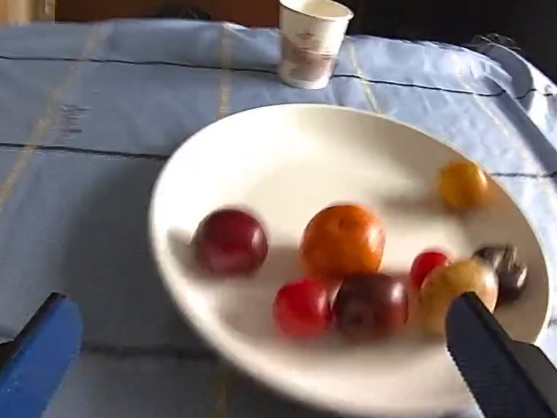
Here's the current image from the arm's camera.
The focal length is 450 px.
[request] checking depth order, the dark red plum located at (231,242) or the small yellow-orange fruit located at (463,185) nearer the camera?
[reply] The dark red plum, by the look of it.
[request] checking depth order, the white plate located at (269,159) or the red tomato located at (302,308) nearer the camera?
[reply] The red tomato, by the look of it.
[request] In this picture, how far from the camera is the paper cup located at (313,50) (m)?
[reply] It's roughly 0.430 m from the lens.
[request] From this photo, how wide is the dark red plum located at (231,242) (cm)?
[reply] About 4.0 cm across.
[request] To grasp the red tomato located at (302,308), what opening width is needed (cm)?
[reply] It's about 2.8 cm across.
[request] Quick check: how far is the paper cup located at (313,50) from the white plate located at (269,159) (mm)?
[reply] I'd say 156 mm.
